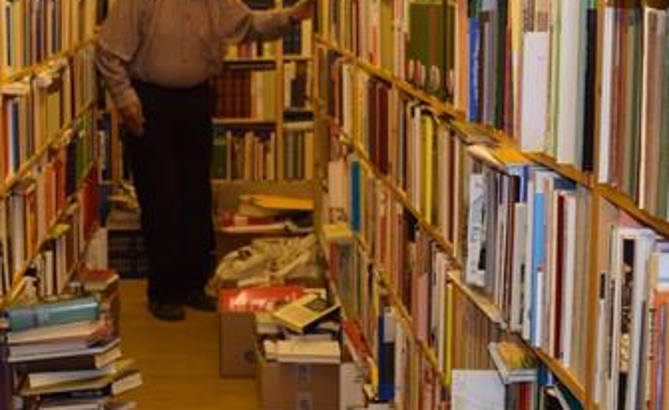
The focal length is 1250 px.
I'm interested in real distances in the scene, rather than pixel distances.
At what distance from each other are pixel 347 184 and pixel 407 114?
5.07ft

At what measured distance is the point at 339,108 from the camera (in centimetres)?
533

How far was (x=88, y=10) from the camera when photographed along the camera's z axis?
624 centimetres

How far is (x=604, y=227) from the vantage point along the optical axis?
1730 mm

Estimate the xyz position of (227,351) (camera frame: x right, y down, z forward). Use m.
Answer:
(-0.43, 0.59, 5.05)

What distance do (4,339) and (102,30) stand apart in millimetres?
2560

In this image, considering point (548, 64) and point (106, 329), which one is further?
point (106, 329)

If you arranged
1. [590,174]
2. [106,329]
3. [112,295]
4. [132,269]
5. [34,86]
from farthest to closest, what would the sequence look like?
[132,269] → [112,295] → [34,86] → [106,329] → [590,174]

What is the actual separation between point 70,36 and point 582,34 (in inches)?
157

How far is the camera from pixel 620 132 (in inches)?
64.5

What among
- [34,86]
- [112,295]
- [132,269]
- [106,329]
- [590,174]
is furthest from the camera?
[132,269]

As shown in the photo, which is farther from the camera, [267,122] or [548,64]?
[267,122]

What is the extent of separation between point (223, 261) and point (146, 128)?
0.71m

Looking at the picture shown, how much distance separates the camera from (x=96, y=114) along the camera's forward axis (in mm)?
6565

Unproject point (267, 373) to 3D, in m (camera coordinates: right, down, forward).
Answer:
(-0.25, 0.62, 4.63)

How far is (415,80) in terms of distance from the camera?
325cm

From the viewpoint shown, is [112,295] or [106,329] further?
[112,295]

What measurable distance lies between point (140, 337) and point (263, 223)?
121 cm

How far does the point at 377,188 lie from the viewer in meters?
4.02

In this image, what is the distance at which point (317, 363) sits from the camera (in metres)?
4.60

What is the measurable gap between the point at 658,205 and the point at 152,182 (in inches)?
173

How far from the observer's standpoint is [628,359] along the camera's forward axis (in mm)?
1611

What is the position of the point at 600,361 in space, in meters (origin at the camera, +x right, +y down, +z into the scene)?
(0.35, 0.21, 1.72)
